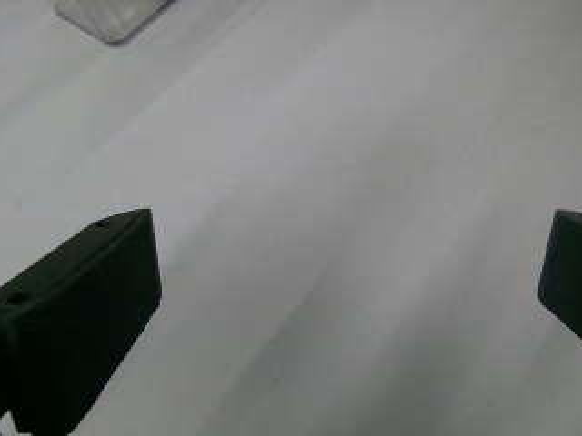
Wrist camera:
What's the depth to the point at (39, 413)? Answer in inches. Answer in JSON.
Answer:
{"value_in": 2.4}
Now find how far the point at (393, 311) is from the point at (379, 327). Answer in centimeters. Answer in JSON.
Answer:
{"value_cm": 0.7}
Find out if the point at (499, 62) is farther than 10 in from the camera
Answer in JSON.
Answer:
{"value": false}
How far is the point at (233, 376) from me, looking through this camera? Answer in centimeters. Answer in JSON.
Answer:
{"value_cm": 12.9}
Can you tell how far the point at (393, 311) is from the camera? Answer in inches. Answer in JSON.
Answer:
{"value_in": 5.1}
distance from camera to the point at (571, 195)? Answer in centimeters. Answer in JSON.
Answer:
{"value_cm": 13.6}
